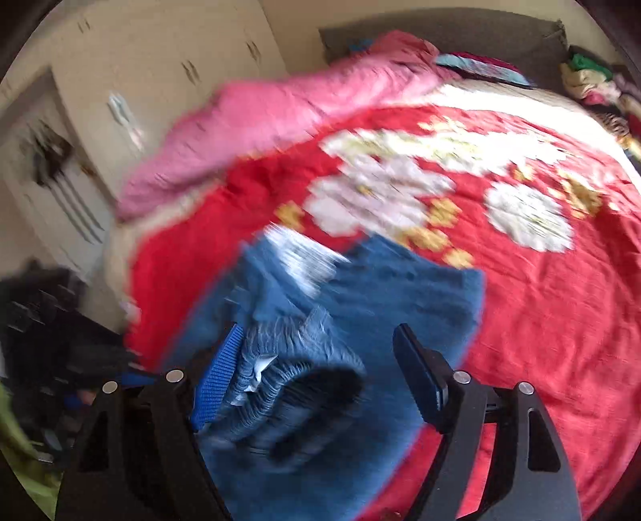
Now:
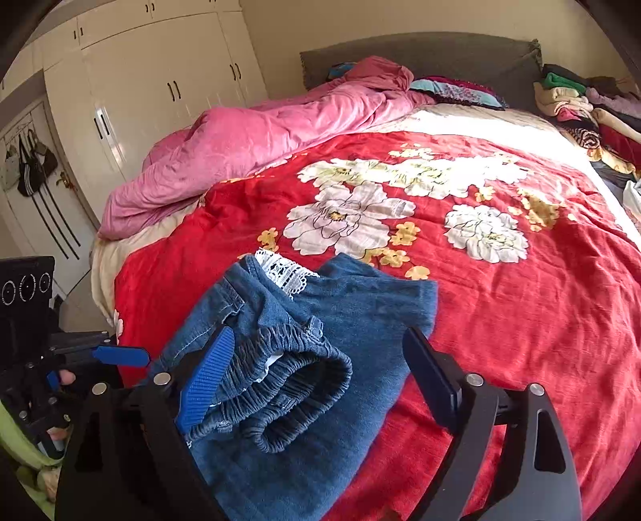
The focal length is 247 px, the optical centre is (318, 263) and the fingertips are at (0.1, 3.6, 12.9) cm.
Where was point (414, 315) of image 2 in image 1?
[457, 310]
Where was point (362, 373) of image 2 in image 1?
[394, 381]
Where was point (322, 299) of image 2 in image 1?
[351, 287]
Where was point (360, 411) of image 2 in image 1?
[388, 427]
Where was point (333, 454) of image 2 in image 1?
[354, 472]
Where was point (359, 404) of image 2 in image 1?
[387, 418]
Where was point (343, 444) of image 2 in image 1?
[366, 462]
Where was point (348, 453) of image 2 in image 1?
[371, 472]
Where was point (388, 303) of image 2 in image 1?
[428, 293]
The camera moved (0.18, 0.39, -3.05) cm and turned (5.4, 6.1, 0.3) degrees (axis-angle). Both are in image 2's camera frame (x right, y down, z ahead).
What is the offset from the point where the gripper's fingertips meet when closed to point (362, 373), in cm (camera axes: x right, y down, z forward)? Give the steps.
Same point in image 1: (394, 381)
Lens distortion: noticeable, but triangulation still works here
Without the rotation = (394, 381) rotated by (-5.4, -6.1, -0.3) degrees = (370, 407)
Parallax in y = 407 - 373 = 34 px
Pixels from centre = 407 - 263 = 144 px
Depth = (focal length * move down - pixels from centre * move ahead) / parallax = (247 * 0.39 - 144 * (-3.05)) / 34 = (96.33 - (-439.2)) / 34 = 535.53 / 34 = 15.8 cm
Right of the camera: about 3.0 cm
Down from the camera: about 7.6 cm
From the fingertips = (right, down, depth) - fingertips = (3.0, 7.6, 15.8) - (0.1, 3.6, 12.9) = (2.9, 4.0, 2.9) cm
Is that point where the fingertips would close? no
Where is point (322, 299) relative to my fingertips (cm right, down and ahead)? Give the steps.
Same point in image 1: (351, 287)
Lens distortion: too large to triangulate
Depth by eye: about 19.7 cm
Right of the camera = (x - centre x) * depth / focal length = (322 - 318) * 19.7 / 247 = 0.3 cm
Down from the camera = (y - centre y) * depth / focal length = (299 - 263) * 19.7 / 247 = 2.9 cm
From the fingertips = (right, down, depth) - fingertips = (0.3, 2.9, 19.7) - (0.1, 3.6, 12.9) = (0.2, -0.7, 6.8) cm
Is that point where the fingertips would close? no
